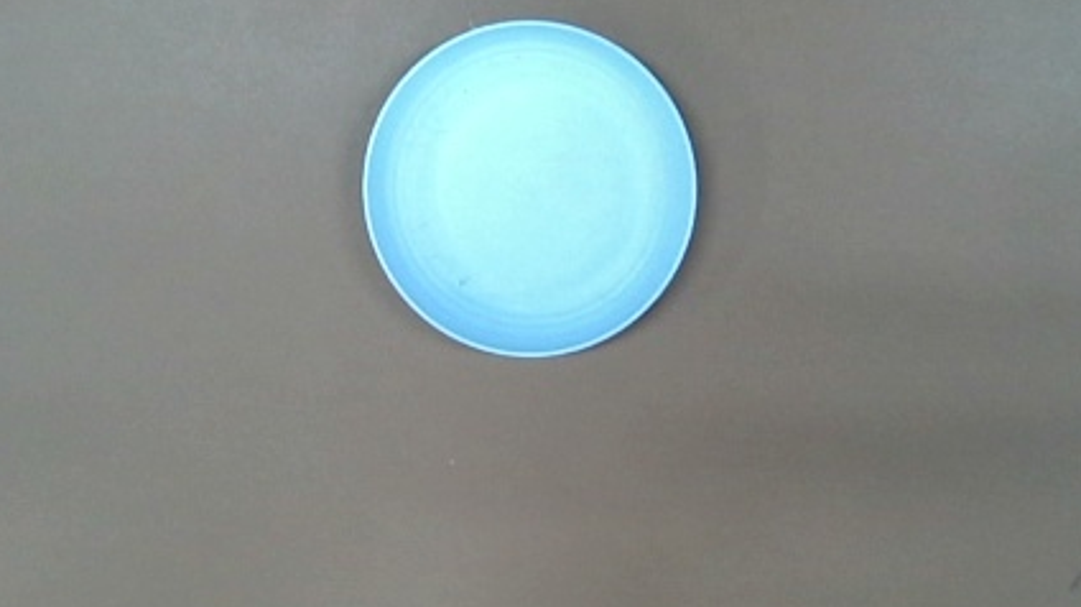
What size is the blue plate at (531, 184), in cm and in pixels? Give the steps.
Actual span ≈ 19.9 cm
Opposite edges: (530, 21), (530, 355)
Span in pixels = 355 - 21 = 334 px
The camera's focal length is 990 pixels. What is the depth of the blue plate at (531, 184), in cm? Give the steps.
Depth = focal length × actual span / span in pixels = 990 × 19.9 / 334 = 59.0 cm
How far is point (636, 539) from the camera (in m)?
0.648
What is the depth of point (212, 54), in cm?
60.7
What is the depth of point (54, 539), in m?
0.672
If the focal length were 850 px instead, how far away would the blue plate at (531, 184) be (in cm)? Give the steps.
Depth = focal length × actual span / span in pixels = 850 × 19.9 / 334 = 50.6 cm
